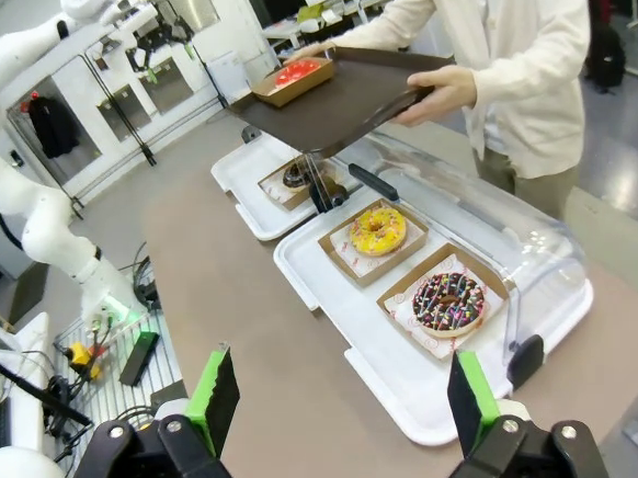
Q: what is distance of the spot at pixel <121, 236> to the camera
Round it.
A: 290 centimeters
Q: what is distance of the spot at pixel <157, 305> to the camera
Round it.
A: 100 centimeters
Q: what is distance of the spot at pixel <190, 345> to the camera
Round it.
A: 66 centimeters
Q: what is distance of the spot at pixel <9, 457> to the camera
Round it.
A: 29 centimeters
